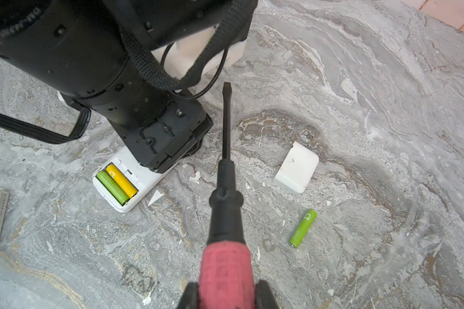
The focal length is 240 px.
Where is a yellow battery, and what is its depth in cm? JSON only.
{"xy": [122, 181], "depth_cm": 25.6}
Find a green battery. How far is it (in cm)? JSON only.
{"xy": [310, 216], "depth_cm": 26.3}
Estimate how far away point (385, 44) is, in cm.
37.6
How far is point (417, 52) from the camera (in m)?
0.374
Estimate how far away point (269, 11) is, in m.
0.386
